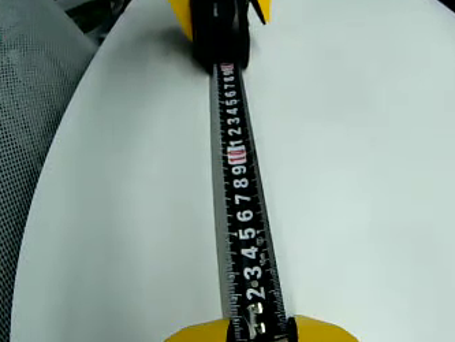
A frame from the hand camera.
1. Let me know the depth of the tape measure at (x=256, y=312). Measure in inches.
About 4.6 in.
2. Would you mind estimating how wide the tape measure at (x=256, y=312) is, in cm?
The tape measure at (x=256, y=312): about 2.6 cm.
